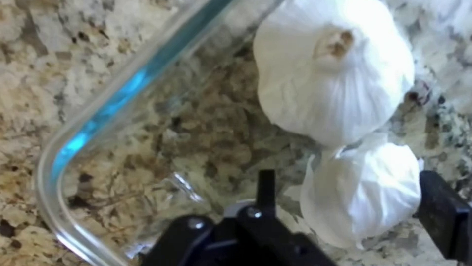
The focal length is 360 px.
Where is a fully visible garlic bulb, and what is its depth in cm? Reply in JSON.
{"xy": [333, 56], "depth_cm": 11.9}
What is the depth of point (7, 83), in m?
0.170
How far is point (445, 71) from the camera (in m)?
0.172
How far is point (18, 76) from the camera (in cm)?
16.9
